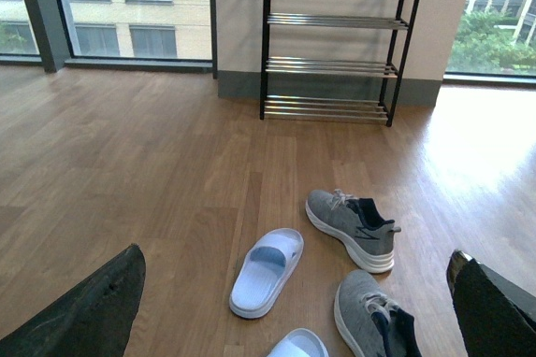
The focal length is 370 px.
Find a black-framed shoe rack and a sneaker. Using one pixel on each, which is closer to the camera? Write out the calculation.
Black-framed shoe rack: pixel (282, 107), depth ≈ 148.4 cm
Sneaker: pixel (375, 328), depth ≈ 56.6 cm
Compare the depths: 56.6 < 148.4
Closer: sneaker
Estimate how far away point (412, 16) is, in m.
1.296
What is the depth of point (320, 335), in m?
0.645
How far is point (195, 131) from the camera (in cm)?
131.4
